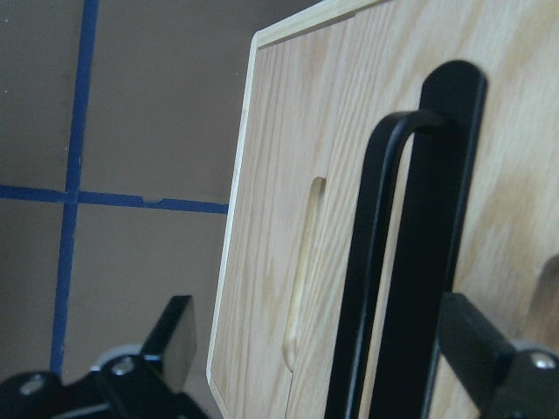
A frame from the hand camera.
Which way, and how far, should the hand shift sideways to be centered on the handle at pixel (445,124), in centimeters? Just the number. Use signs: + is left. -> -4.6
